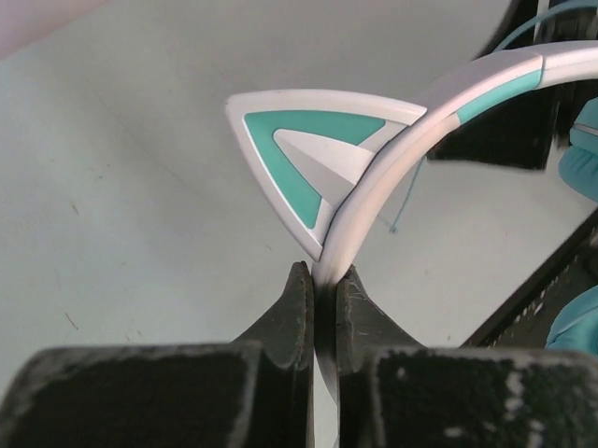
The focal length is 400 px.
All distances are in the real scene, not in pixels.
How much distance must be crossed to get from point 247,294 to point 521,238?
35.2 cm

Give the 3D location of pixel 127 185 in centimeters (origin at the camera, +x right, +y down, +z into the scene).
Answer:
(-22.0, -5.0, 53.7)

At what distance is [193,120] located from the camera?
0.563 m

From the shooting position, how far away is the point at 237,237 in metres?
0.507

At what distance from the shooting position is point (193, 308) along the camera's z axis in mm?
482

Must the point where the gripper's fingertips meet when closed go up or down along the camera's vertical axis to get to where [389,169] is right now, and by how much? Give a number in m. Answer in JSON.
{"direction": "up", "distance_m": 0.033}

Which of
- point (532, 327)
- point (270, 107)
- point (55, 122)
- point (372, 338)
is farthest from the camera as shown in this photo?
point (55, 122)

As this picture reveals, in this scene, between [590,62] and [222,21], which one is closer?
[590,62]

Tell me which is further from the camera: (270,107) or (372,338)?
(270,107)

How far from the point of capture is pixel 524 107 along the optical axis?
0.252m

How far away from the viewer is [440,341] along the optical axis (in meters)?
0.456

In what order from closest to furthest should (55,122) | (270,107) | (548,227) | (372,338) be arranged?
(372,338)
(270,107)
(548,227)
(55,122)

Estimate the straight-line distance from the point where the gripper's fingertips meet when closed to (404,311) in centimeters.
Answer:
35.0

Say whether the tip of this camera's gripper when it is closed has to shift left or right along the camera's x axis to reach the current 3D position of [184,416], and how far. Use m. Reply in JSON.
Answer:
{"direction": "left", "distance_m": 0.020}

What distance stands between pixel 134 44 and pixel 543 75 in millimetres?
636

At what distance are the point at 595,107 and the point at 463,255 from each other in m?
0.393

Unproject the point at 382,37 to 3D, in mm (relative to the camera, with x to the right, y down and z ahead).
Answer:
(127, -282, 597)

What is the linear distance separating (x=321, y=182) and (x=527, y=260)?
465 millimetres

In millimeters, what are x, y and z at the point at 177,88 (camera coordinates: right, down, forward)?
(-171, -192, 581)

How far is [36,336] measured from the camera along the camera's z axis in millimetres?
481

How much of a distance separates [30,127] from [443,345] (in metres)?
0.607

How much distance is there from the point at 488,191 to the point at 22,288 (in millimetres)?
588

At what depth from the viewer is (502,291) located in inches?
18.53

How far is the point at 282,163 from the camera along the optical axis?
0.369 feet

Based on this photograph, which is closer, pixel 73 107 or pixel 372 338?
pixel 372 338

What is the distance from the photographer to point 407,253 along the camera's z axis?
49.0 centimetres

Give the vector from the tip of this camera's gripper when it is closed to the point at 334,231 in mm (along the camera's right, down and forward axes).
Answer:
(0, -16, -31)
